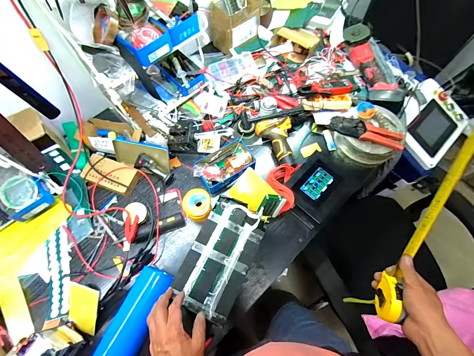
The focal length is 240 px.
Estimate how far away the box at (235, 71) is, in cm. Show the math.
Edges: (207, 80), (254, 60)
Actual size ≈ 18.8 cm
Size in pixels = sqrt((254 - 207)^2 + (80 - 60)^2) = 51 px
Distance = focal length * actual size / size in pixels = 240 * 18.8 / 51 = 88.5 cm
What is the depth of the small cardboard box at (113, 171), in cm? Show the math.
Edges: (85, 165), (136, 184)
Actual size ≈ 16.2 cm
Size in pixels = sqrt((136 - 85)^2 + (184 - 165)^2) = 54 px
Distance = focal length * actual size / size in pixels = 240 * 16.2 / 54 = 72.0 cm
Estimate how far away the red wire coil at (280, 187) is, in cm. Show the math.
Edges: (285, 163), (278, 215)
Actual size ≈ 14.9 cm
Size in pixels = sqrt((285 - 278)^2 + (215 - 163)^2) = 52 px
Distance = focal length * actual size / size in pixels = 240 * 14.9 / 52 = 68.8 cm
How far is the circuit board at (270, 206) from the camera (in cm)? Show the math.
Edges: (278, 194), (265, 216)
Actual size ≈ 6.4 cm
Size in pixels = sqrt((278 - 265)^2 + (216 - 194)^2) = 26 px
Distance = focal length * actual size / size in pixels = 240 * 6.4 / 26 = 59.1 cm
